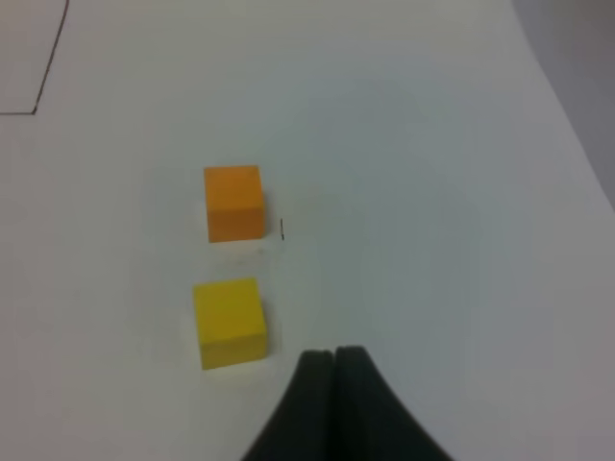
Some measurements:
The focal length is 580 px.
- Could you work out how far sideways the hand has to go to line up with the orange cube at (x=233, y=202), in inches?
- 1.9 inches to the left, roughly.
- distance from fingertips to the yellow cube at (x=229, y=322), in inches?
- Looks like 9.7 inches.
